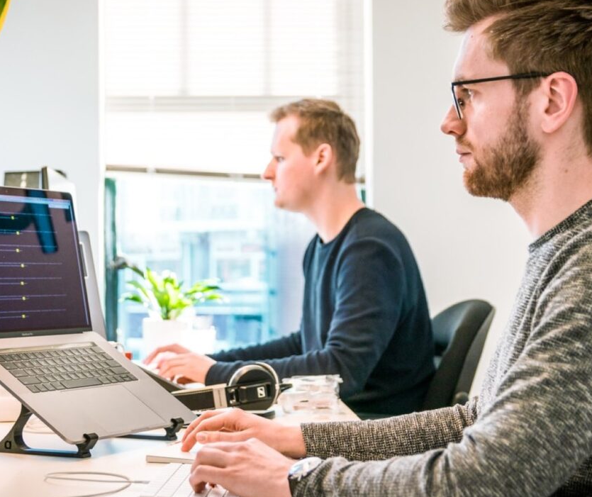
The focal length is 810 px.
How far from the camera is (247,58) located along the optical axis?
3.44 metres

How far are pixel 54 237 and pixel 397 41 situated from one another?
2.23 metres

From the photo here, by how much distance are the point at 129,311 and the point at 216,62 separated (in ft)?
3.73

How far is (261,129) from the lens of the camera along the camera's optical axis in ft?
11.2

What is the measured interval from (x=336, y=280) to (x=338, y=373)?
0.40 metres

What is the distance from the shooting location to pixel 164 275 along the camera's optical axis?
3.33 metres

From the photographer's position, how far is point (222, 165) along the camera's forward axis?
342 cm

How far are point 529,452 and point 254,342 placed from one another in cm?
271

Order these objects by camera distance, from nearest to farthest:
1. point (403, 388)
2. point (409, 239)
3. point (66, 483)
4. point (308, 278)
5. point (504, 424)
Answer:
point (504, 424), point (66, 483), point (403, 388), point (308, 278), point (409, 239)

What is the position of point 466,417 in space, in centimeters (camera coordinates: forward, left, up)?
(124, -26, -26)

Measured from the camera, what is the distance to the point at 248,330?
351cm

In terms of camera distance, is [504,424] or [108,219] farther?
[108,219]

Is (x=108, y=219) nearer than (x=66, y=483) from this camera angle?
No

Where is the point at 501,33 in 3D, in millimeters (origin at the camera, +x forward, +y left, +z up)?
(1159, -294, 307)

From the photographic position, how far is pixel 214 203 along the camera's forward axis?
11.6 ft

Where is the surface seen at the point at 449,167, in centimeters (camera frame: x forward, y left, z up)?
(333, -63, 33)

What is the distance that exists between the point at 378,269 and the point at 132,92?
167 cm

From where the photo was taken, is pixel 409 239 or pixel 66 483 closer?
pixel 66 483

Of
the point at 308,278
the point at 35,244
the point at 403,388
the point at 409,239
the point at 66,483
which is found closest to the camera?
the point at 66,483

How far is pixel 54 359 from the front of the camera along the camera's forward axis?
1.34m

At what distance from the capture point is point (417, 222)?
10.9 ft

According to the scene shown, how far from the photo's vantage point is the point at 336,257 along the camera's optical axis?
8.01 ft

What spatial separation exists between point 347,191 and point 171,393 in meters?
1.21
